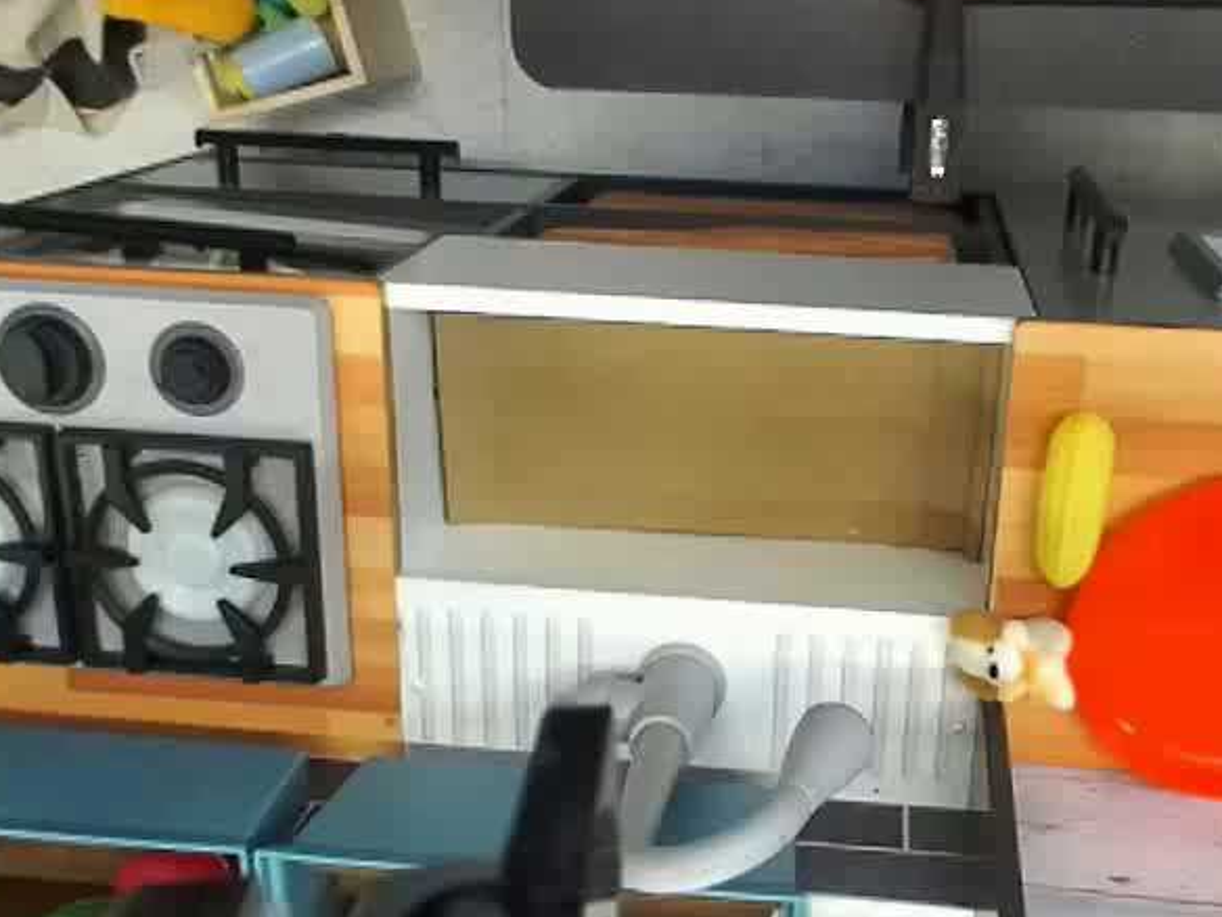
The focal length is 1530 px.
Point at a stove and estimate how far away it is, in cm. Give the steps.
Location: (76, 434)
Opposite edges: (58, 661), (80, 283)
Span in pixels = sqrt((80 - 58)^2 + (661 - 283)^2) = 379 px
Actual span ≈ 22.1 cm
Distance = focal length * actual span / span in pixels = 1530 * 22.1 / 379 = 89.2 cm
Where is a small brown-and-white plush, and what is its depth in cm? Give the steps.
Location: (1005, 654)
Opposite edges: (949, 653), (1066, 665)
Span in pixels = sqrt((1066 - 949)^2 + (665 - 653)^2) = 118 px
Actual span ≈ 6.2 cm
Distance = focal length * actual span / span in pixels = 1530 * 6.2 / 118 = 80.4 cm
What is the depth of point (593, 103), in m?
1.406
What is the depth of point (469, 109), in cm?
142.6
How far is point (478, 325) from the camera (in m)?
0.892
